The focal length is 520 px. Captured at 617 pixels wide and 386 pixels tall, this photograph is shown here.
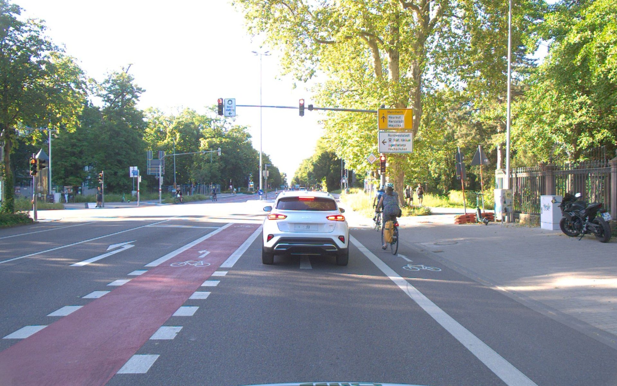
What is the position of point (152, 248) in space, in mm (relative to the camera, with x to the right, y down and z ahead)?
(-4198, 1452, 13510)

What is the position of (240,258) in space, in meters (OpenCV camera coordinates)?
(-1.65, 1.46, 11.69)

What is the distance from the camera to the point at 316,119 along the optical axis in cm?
3059

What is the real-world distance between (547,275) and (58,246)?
11858mm

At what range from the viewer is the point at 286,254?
10.8 meters

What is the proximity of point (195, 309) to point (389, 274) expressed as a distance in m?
4.28

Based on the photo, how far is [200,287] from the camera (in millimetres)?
8072

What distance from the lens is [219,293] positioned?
7746 millimetres

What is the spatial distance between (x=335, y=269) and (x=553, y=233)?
817 cm

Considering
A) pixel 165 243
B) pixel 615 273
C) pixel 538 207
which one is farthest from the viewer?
pixel 538 207

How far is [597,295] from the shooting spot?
25.3 feet

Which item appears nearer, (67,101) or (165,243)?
(165,243)

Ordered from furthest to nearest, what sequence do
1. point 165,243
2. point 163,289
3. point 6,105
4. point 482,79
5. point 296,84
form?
point 482,79, point 296,84, point 6,105, point 165,243, point 163,289

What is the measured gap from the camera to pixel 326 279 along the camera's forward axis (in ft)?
29.9

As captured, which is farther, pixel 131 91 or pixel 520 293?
pixel 131 91

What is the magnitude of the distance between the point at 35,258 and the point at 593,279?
36.3 ft

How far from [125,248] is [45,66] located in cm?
1376

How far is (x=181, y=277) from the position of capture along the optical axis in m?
9.10

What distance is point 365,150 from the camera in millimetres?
28195

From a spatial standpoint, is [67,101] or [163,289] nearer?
[163,289]

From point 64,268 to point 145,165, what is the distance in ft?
203

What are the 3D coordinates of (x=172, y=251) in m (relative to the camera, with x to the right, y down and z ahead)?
(-3.48, 1.44, 12.82)

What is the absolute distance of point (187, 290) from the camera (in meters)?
7.87
